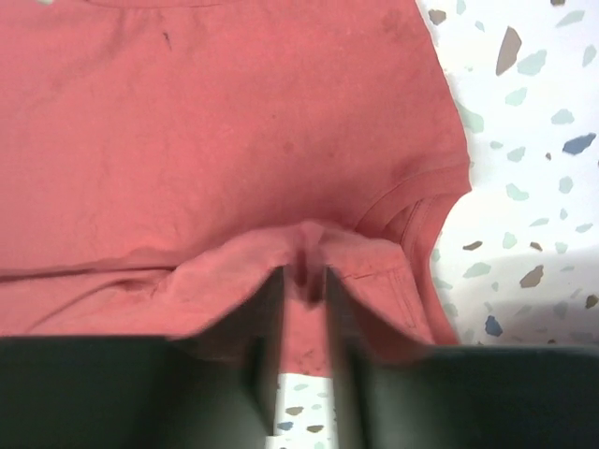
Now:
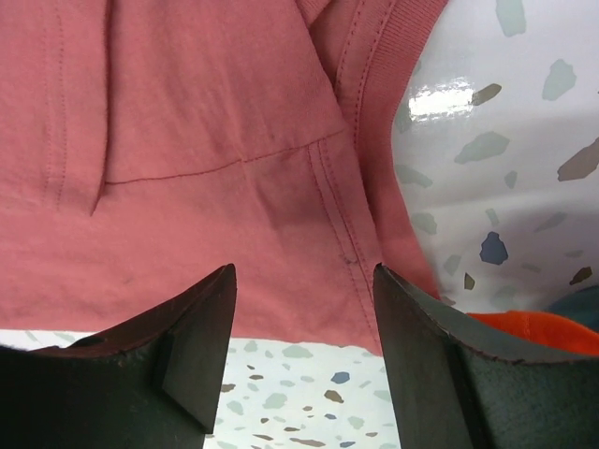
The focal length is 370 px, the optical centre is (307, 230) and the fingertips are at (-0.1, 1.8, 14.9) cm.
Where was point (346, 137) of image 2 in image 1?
[407, 266]
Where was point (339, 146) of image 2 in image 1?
[404, 269]
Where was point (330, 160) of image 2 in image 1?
[399, 278]
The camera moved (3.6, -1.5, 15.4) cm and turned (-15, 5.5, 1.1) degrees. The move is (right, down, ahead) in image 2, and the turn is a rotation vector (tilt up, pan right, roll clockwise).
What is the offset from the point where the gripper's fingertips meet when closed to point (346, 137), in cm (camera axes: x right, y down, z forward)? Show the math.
Same point in image 1: (407, 266)
Lens distortion: small
Corrected for the turn = (407, 266) rotated by (15, -5.5, -1.1) degrees = (370, 167)
Parallax in y = 167 - 137 = 30 px
Pixels from centre = 167 - 230 = -63 px
Depth = (focal length * move down - pixels from centre * move ahead) / parallax = (370 * (-1.5) - (-63) * 15.4) / 30 = (-555 - (-970.2)) / 30 = 415.2 / 30 = 13.8 cm
Right of the camera = (x - centre x) * depth / focal length = (346 - 307) * 13.8 / 370 = 1.5 cm
Down from the camera = (y - centre y) * depth / focal length = (137 - 230) * 13.8 / 370 = -3.5 cm
Offset = (right, down, depth) - fingertips = (1.5, -3.5, 13.8) - (-0.1, 1.8, 14.9) = (1.6, -5.3, -1.1) cm
Would closing now pinch that exact spot? no
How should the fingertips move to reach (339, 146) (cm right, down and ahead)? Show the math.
Same point in image 1: (404, 269)
Lens distortion: small, but there's too little parallax to triangulate reliably
Depth: about 14.2 cm
Right of the camera = (x - centre x) * depth / focal length = (339 - 307) * 14.2 / 370 = 1.2 cm
Down from the camera = (y - centre y) * depth / focal length = (146 - 230) * 14.2 / 370 = -3.2 cm
Offset = (right, down, depth) - fingertips = (1.2, -3.2, 14.2) - (-0.1, 1.8, 14.9) = (1.3, -5.0, -0.7) cm
Would closing now pinch that exact spot? no
